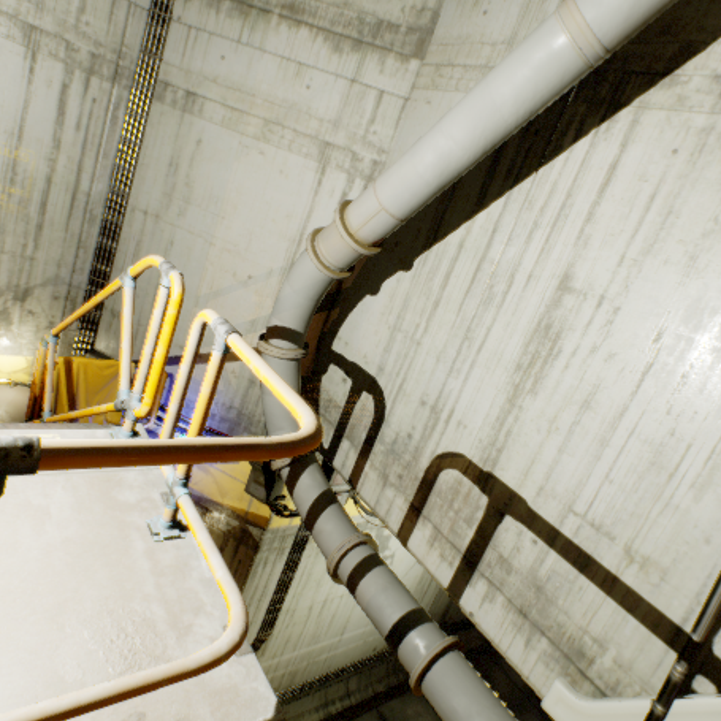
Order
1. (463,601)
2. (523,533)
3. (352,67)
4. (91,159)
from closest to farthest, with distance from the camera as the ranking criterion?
(523,533) < (463,601) < (352,67) < (91,159)

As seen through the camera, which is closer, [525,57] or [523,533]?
[525,57]

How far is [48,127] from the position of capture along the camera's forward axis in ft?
23.4

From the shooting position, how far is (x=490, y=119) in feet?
13.0

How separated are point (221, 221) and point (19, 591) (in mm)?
6008

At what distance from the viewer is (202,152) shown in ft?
24.2

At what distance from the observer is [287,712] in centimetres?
1105

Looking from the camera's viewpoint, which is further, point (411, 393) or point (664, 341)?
point (411, 393)

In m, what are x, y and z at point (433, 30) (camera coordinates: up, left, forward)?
(4.08, -0.90, 6.19)

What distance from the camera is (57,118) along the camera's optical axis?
23.4ft

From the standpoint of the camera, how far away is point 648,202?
4.14m

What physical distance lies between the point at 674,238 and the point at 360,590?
4473mm

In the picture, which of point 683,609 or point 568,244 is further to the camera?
point 568,244

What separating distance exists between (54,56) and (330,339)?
17.5 ft

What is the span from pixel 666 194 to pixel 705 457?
82.0 inches

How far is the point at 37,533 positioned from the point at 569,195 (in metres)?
4.81

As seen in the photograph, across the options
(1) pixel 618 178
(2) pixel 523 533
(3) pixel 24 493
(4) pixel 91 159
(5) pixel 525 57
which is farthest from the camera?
(4) pixel 91 159

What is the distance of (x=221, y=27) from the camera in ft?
22.9

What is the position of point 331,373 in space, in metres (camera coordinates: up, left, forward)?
(-0.17, 0.39, 7.11)

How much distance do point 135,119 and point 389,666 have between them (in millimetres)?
13299

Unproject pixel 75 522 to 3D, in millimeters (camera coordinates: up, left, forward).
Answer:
(-901, 1594, 2871)

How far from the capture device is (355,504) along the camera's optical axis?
9.11 m

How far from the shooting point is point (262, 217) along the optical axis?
728 centimetres
